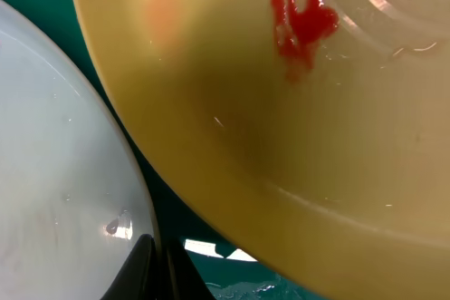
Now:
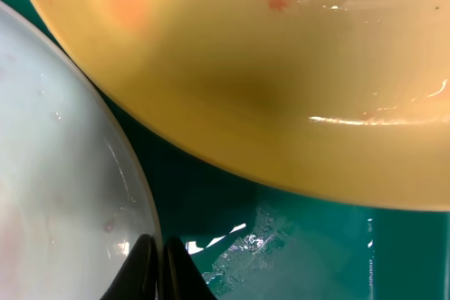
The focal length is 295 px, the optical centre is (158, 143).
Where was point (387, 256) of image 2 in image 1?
out of view
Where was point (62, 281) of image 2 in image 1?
[110, 251]
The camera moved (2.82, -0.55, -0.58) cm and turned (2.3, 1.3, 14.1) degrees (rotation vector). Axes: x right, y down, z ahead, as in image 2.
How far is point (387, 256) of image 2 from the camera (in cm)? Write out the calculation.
In image 1: out of view, so can't triangulate
Estimated depth ≈ 9.9 cm
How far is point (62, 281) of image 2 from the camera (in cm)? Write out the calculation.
In image 1: (110, 251)
Lens distortion: small
Corrected for the turn = (110, 251) rotated by (-2.3, -1.3, -14.1) degrees = (132, 274)
Parallax in x = 132 - 62 = 70 px
Pixels from centre = 132 - 158 = -26 px
Depth = (focal length × move right - pixels from centre × move ahead) / parallax = (295 × 2.82 - (-26) × (-0.58)) / 70 = (831.9 - 15.08) / 70 = 816.82 / 70 = 11.7 cm
